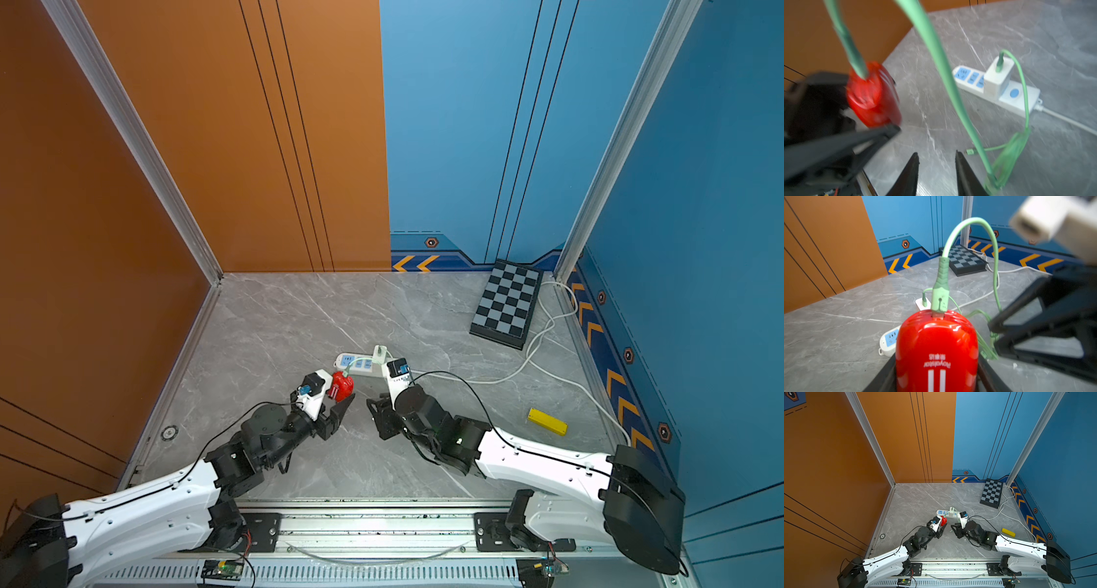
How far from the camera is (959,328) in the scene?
6.5 centimetres

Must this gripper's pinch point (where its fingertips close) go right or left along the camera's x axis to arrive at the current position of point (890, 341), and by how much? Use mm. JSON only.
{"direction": "left", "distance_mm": 112}

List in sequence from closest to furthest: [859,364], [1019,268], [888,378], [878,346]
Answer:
1. [888,378]
2. [859,364]
3. [878,346]
4. [1019,268]

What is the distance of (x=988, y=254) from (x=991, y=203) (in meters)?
0.262

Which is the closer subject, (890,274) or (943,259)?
(943,259)

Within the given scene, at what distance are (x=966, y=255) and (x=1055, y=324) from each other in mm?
586

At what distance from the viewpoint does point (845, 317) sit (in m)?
0.363

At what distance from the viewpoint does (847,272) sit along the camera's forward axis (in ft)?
1.570

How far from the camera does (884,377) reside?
2.41 inches

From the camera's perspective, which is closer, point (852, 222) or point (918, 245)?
point (852, 222)

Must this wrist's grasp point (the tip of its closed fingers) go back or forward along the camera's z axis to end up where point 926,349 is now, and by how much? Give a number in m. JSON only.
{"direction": "back", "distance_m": 0.034}

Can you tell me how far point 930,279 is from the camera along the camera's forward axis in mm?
515

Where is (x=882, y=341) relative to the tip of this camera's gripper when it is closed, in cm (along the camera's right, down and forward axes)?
(-13.0, 5.9, 16.6)

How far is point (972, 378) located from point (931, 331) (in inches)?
1.54

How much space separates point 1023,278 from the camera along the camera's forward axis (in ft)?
1.572

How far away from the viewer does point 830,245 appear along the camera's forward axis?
0.412 meters

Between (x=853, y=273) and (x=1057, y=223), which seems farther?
(x=853, y=273)

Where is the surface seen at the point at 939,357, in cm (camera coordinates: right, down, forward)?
(0.1, 3.4, 6.0)

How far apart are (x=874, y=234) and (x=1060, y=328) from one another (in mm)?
608

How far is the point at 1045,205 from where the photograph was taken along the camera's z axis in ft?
0.237

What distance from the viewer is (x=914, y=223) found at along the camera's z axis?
1.881 feet

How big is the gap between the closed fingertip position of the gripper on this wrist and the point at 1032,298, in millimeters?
115

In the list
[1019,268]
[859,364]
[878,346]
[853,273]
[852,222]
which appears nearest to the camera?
[859,364]

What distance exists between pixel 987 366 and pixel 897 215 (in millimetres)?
618

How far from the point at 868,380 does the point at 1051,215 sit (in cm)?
34.8

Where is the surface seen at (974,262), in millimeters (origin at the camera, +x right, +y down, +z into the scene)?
(182, -133, 535)

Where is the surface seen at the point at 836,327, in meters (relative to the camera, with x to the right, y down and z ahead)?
(-0.306, 0.101, 0.334)
